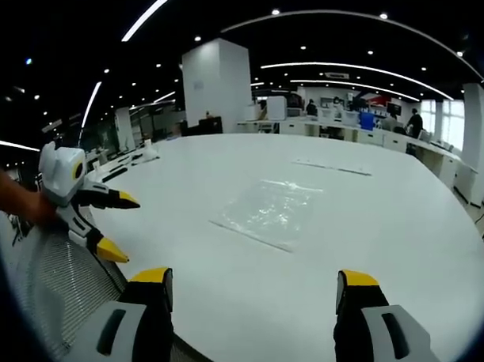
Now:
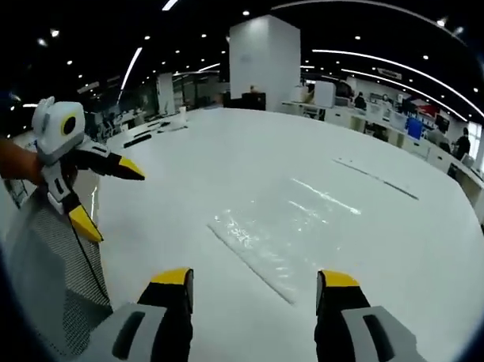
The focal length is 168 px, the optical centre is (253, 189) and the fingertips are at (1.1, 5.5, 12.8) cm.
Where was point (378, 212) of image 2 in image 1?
[338, 190]
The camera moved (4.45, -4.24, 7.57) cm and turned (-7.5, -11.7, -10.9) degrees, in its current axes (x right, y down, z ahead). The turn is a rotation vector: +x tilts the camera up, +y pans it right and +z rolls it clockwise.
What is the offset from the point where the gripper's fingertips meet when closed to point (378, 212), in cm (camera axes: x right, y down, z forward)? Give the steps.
Match in image 1: (338, 190)
Lens distortion: too large to triangulate
Estimated depth ≈ 25.4 cm
Right of the camera ≈ 24.0 cm
Down from the camera ≈ 4.3 cm
Offset = (right, down, depth) - fingertips = (24.0, 4.3, 25.4) - (1.1, 5.5, 12.8) = (22.9, -1.2, 12.6) cm
Between the fingers? no
